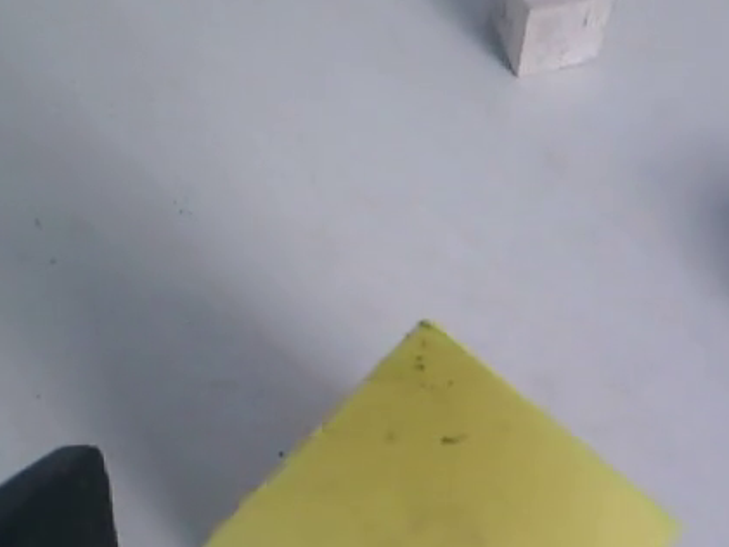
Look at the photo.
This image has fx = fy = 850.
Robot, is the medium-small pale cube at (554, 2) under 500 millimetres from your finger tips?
yes

